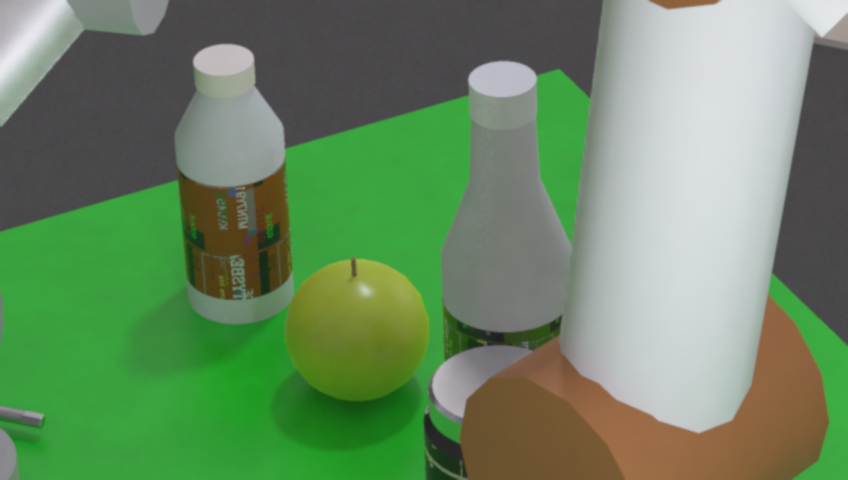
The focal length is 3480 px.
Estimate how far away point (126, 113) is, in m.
3.545
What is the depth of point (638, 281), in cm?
133.7
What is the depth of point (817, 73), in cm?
356.6
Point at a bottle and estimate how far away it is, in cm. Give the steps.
Location: (233, 193)
Endpoints: (222, 45), (243, 323)
Apparent span = sqrt((243 - 222)**2 + (323 - 45)**2) = 279 px
Real span ~ 14.8 cm
Distance from the camera = focal length * real span / apparent span = 3480 * 14.8 / 279 = 184.6 cm
